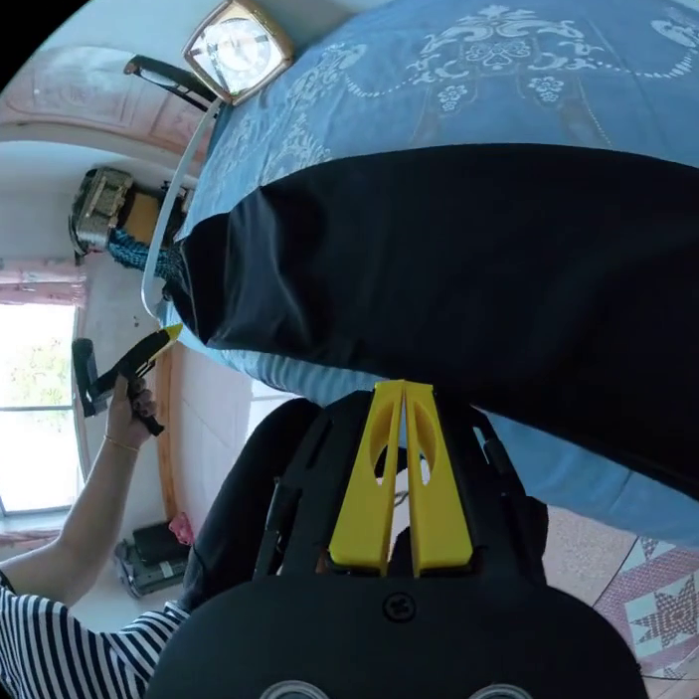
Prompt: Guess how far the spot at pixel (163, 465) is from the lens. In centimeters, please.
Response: Roughly 286.7 cm

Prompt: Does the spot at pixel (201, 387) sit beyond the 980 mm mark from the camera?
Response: Yes

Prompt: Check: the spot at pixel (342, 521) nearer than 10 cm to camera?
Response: Yes

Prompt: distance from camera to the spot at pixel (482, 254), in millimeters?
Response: Roughly 194 mm

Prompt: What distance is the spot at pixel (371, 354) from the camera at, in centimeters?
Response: Roughly 24.9 cm

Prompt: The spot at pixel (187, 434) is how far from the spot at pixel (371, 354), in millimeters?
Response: Roughly 2792 mm

